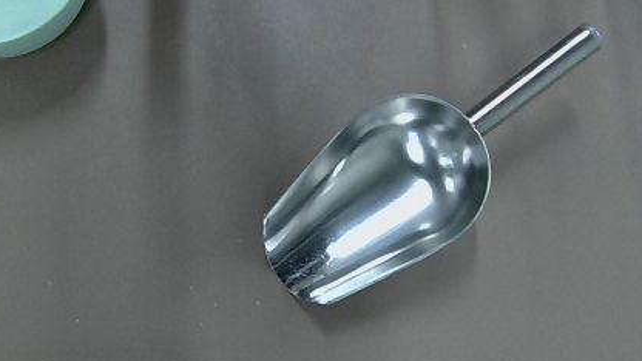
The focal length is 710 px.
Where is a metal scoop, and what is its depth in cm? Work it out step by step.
Pixel: (397, 185)
Edge pixels: (406, 94), (472, 222)
Size in pixels = sqrt((472 - 406)**2 + (222 - 94)**2) = 144 px
Actual size ~ 8.7 cm
Depth = focal length * actual size / size in pixels = 710 * 8.7 / 144 = 42.9 cm
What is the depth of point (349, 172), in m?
0.439
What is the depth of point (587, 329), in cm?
44.2
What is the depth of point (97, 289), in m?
0.452
